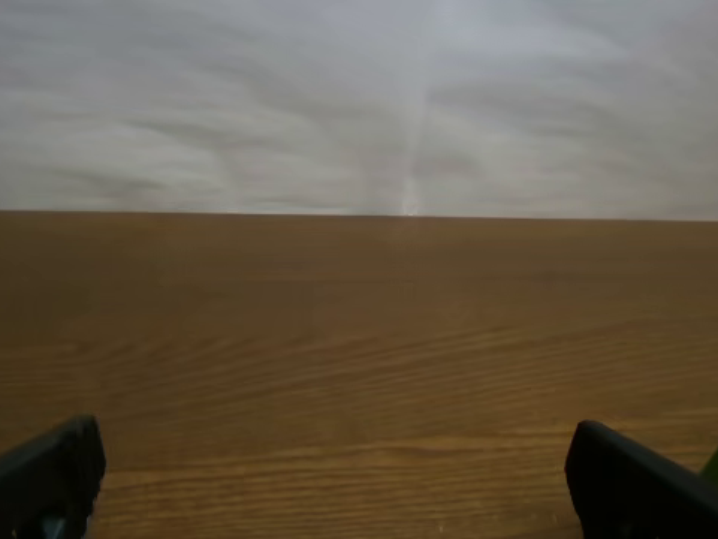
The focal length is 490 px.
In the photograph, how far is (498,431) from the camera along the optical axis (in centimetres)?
35.6

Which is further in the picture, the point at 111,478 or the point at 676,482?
the point at 111,478

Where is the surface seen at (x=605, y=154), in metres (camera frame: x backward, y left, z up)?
(-0.725, -0.356, 0.166)

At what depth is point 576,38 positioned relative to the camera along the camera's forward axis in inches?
24.54

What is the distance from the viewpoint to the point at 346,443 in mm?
326

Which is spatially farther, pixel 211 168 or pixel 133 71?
pixel 211 168

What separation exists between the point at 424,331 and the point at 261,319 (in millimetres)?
150

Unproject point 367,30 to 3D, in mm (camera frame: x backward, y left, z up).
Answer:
(-560, -9, 276)

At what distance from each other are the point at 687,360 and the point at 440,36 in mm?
434

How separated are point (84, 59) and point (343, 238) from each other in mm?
349

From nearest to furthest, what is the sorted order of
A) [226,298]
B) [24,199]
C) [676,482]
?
1. [676,482]
2. [226,298]
3. [24,199]

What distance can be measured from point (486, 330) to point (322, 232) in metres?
0.243

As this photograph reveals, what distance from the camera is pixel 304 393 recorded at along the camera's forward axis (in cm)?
36.2

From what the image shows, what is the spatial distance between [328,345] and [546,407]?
180 mm

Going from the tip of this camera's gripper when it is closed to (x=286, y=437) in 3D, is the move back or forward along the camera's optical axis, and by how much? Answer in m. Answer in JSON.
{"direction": "forward", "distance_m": 0.227}

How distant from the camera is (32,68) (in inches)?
19.33

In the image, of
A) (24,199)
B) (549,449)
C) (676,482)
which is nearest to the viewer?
(676,482)

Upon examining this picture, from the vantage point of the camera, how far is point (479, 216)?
72.8cm

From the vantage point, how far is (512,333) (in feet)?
1.547

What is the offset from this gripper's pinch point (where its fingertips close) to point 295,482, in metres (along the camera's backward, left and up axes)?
(-0.199, 0.034, -0.095)

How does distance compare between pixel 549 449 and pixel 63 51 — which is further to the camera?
pixel 63 51

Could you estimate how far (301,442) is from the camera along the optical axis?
12.69 inches

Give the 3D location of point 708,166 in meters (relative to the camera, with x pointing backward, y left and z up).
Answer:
(-0.785, -0.543, 0.160)

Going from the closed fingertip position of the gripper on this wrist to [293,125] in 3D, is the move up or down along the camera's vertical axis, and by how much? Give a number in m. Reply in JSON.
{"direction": "up", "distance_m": 0.214}

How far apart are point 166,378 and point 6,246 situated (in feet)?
0.920

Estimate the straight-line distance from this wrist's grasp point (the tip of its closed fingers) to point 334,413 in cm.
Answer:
26.1

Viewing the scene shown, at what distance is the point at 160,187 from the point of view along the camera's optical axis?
0.591m
